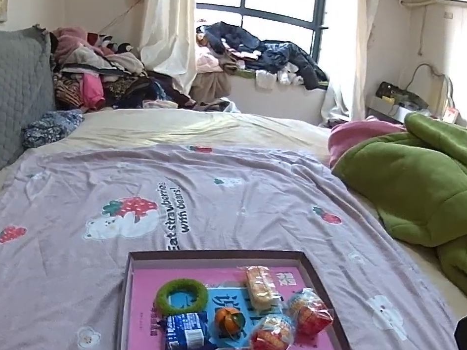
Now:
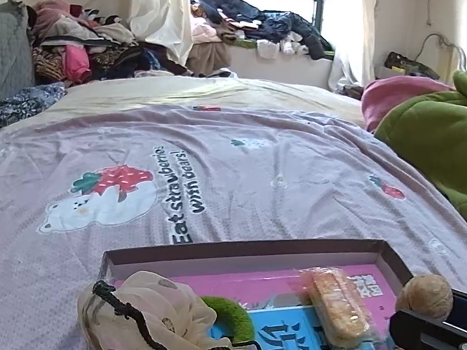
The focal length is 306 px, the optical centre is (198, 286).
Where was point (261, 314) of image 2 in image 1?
[215, 290]
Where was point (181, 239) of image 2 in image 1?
[173, 247]
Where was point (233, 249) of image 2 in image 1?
[203, 254]
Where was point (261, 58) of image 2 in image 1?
[259, 88]
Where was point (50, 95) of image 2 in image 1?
[70, 122]
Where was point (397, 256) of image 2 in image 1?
[309, 262]
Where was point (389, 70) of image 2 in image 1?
[379, 100]
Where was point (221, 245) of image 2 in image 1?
[196, 252]
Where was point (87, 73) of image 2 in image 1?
[102, 101]
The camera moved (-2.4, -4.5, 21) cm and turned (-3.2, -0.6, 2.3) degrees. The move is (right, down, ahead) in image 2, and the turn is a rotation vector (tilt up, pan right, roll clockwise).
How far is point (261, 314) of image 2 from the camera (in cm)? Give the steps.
Same point in image 1: (215, 290)
Lens distortion: small
With the camera's turn undone = (215, 290) rotated by (3.2, 0.6, -2.3) degrees = (218, 272)
Disparity in x = 218 − 261 = -43 px
Pixels from centre = 218 − 198 = 20 px
Depth = (focal length × move right − pixels from centre × move ahead) / disparity = (306 × (-2.4) − 20 × 21) / (-43) = (-734.4 − 420) / (-43) = -1154.4 / (-43) = 26.8 cm
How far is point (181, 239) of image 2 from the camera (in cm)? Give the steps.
Same point in image 1: (173, 247)
Lens distortion: small
With the camera's turn undone = (173, 247) rotated by (3.2, 0.6, -2.3) degrees = (174, 231)
Disparity in y = 231 − 239 = -8 px, too small to triangulate
Depth by eye ≈ 32.8 cm
